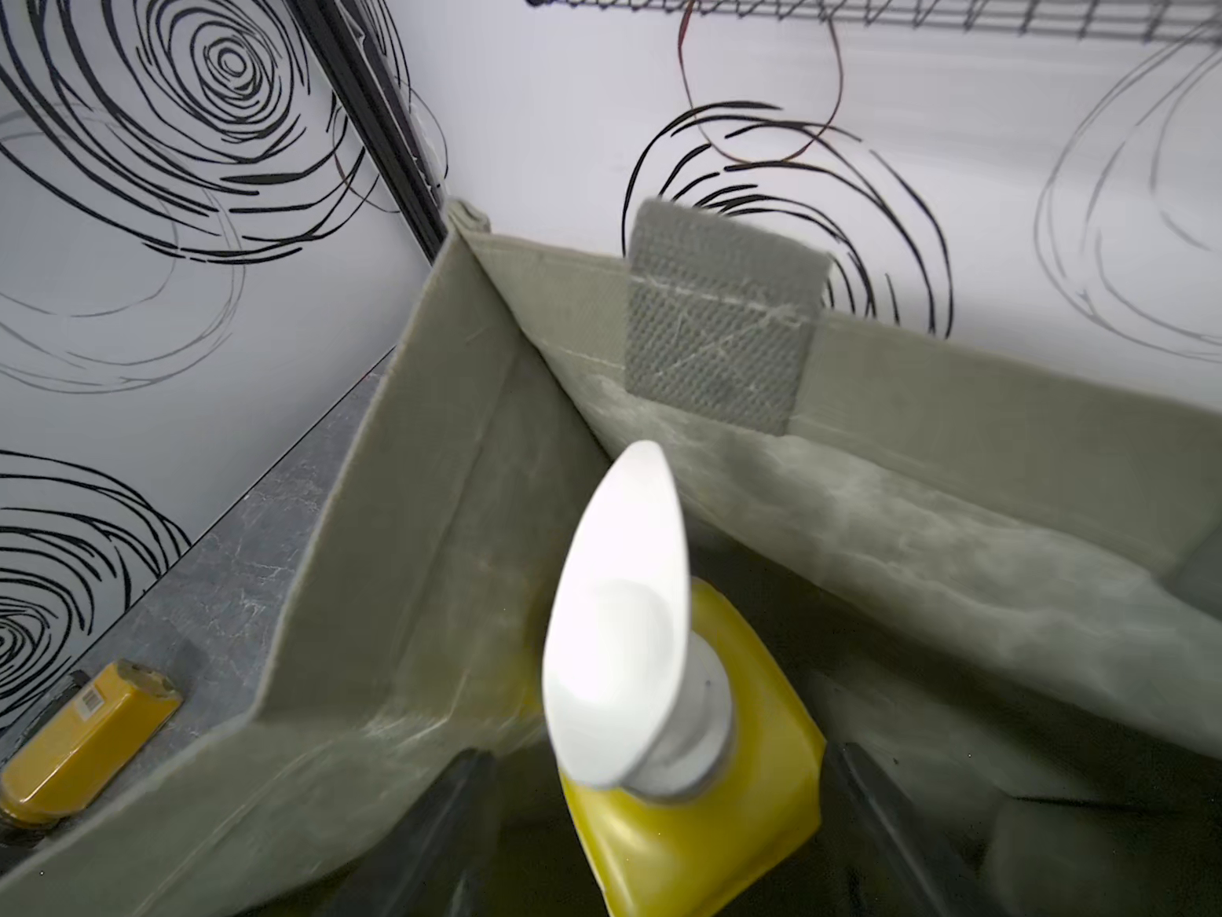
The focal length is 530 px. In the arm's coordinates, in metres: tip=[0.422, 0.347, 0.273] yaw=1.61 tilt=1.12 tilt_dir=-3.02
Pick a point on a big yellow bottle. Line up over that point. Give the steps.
Big yellow bottle: pixel (738, 754)
Where the gripper would land: (660, 770)
Gap right in the picture ≈ 0.013 m
Gap up in the picture ≈ 0.010 m
Picture right, in the arm's axes = (cos(yaw), sin(yaw)) = (cos(1.61), sin(1.61)) = (-0.039, 0.999)
Picture up, in the arm's axes = (-sin(yaw), cos(yaw)) = (-0.999, -0.039)
Move = gap right · picture right + gap up · picture up = 0.013 · (-0.039, 0.999) + 0.010 · (-0.999, -0.039) = (-0.010, 0.013) m
New position = tip + move = (0.422, 0.347) + (-0.010, 0.013) = (0.412, 0.360) m
Length of the move = √((-0.010)² + 0.013²) = 0.016 m
Lined up before moving (within 0.02 m)? 0.016 < 0.02, so yes
